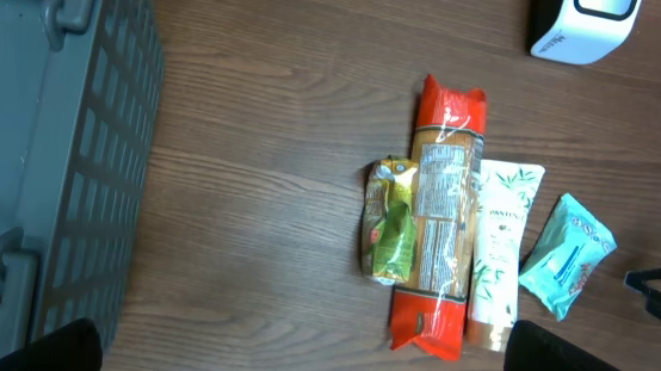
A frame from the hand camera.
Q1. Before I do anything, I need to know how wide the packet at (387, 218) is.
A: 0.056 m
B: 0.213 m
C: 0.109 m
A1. A

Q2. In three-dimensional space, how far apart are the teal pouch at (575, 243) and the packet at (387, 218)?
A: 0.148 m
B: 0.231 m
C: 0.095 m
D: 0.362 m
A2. B

